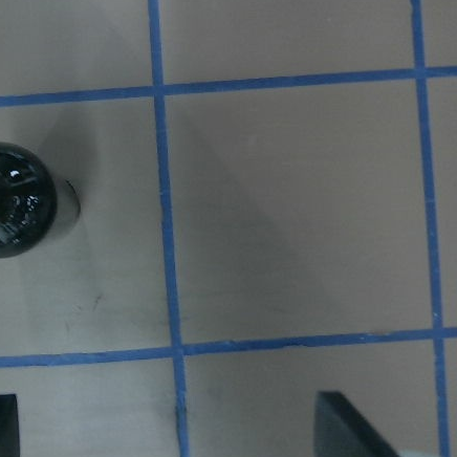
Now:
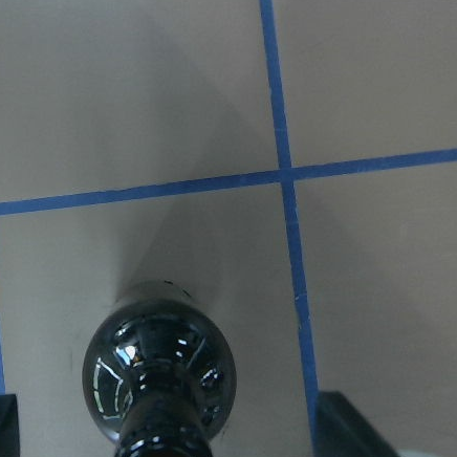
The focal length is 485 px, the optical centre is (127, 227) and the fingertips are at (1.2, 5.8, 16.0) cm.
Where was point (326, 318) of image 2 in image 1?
[185, 211]
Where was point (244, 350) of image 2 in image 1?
[116, 233]
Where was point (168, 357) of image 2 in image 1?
[0, 171]
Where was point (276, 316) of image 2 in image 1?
[144, 207]
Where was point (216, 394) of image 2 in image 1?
[33, 212]
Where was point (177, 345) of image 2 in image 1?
[10, 171]
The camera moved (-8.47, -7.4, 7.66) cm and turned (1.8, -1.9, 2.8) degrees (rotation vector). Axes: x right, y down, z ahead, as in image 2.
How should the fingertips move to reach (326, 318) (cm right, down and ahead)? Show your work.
Match in image 1: (185, 211)
Lens distortion: small
Corrected for the turn = (185, 211) rotated by (-1.8, 1.9, -2.8) degrees = (201, 223)
Parallax in x = 201 − 326 = -125 px
Pixels from centre = 201 − 127 = 74 px
Depth = (focal length × move right − pixels from centre × move ahead) / parallax = (485 × (-8.47) − 74 × 7.66) / (-125) = (-4107.95 − 566.84) / (-125) = -4674.79 / (-125) = 37.4 cm
Right of the camera = (x − centre x) × depth / focal length = (326 − 127) × 37.4 / 485 = 15.3 cm
Down from the camera = (y − centre y) × depth / focal length = (318 − 227) × 37.4 / 485 = 7.0 cm
Offset = (right, down, depth) − fingertips = (15.3, 7.0, 37.4) − (1.2, 5.8, 16.0) = (14.1, 1.2, 21.4) cm
Between the fingers? no
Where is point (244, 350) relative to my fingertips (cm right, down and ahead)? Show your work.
Match in image 1: (116, 233)
Lens distortion: small
Corrected for the turn = (116, 233) rotated by (-1.8, 1.9, -2.8) degrees = (133, 248)
Parallax in x = 133 − 244 = -111 px
Pixels from centre = 133 − 127 = 6 px
Depth = (focal length × move right − pixels from centre × move ahead) / parallax = (485 × (-8.47) − 6 × 7.66) / (-111) = (-4107.95 − 45.96) / (-111) = -4153.91 / (-111) = 37.4 cm
Right of the camera = (x − centre x) × depth / focal length = (244 − 127) × 37.4 / 485 = 9.0 cm
Down from the camera = (y − centre y) × depth / focal length = (350 − 227) × 37.4 / 485 = 9.5 cm
Offset = (right, down, depth) − fingertips = (9.0, 9.5, 37.4) − (1.2, 5.8, 16.0) = (7.8, 3.7, 21.4) cm
Between the fingers? no
